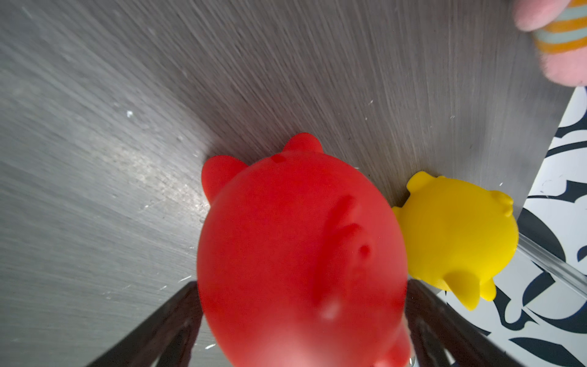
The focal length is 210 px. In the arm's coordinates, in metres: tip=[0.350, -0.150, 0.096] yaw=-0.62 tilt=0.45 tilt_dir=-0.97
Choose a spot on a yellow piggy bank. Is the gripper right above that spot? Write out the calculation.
Yellow piggy bank: at (457, 220)
Spot straight below the gripper: (254, 186)
Offset right in the picture ≈ 0.167 m
Offset up in the picture ≈ -0.045 m
Picture right, in the arm's axes = (cos(yaw), sin(yaw)) = (cos(-0.62), sin(-0.62)) = (0.814, -0.581)
Picture up, in the arm's axes = (-sin(yaw), cos(yaw)) = (0.581, 0.814)
Move = offset right * picture right + offset up * picture up = 0.167 * (0.814, -0.581) + (-0.045) * (0.581, 0.814) = (0.110, -0.134) m
Goal = tip + move = (0.350, -0.150) + (0.110, -0.134) = (0.460, -0.284) m
Distance to move = sqrt(0.110^2 + (-0.134)^2) = 0.173 m
Lined up (within 0.02 m)? 0.173 >= 0.02, so no
